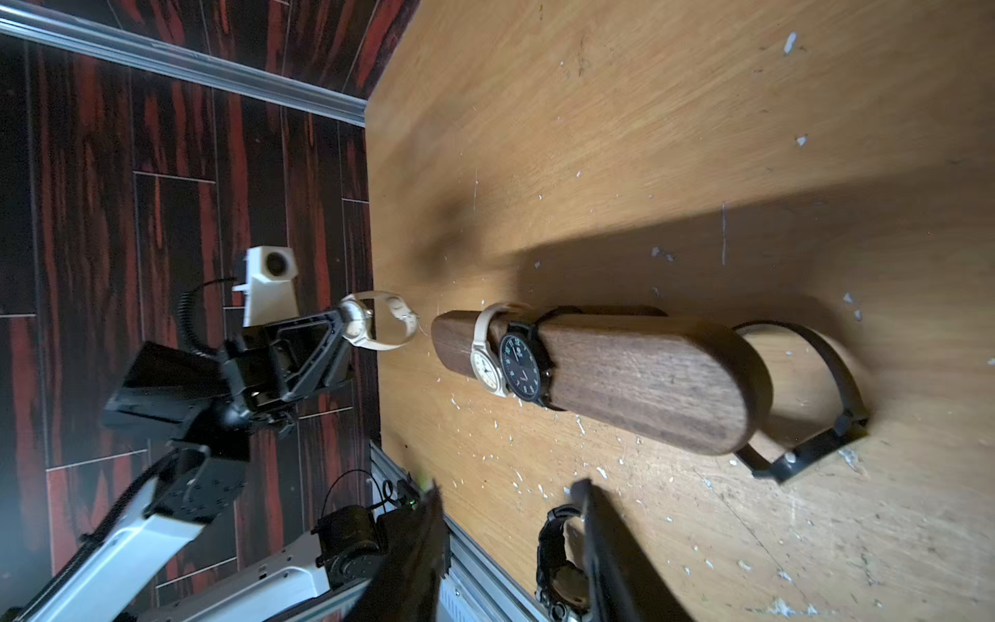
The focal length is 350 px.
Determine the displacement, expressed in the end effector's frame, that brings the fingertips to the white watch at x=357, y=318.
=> Move the gripper 0.125m left, 0.050m down and 0.195m forward.
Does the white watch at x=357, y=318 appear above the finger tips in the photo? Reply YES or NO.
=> YES.
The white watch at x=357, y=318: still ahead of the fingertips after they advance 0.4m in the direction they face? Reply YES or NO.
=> NO
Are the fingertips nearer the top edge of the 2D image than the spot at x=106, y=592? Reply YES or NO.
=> YES.
